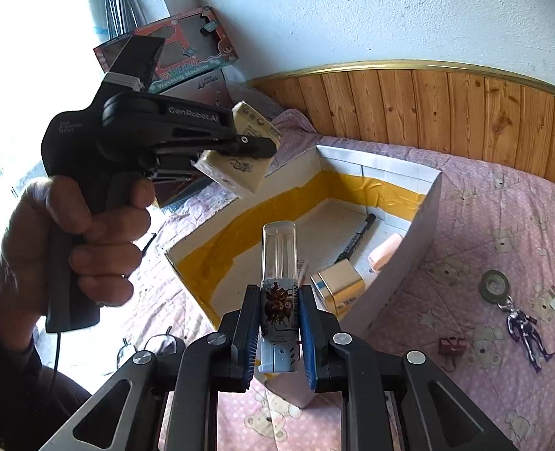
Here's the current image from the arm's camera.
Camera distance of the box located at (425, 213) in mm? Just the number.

238

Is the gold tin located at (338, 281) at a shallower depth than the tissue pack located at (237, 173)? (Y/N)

N.

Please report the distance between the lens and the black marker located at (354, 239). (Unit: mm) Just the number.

362

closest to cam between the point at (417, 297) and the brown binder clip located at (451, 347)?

brown binder clip located at (451, 347)

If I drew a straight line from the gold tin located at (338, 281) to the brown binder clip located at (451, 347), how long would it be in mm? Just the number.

158

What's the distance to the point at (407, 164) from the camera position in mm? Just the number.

289

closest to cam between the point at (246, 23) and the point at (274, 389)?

point at (274, 389)

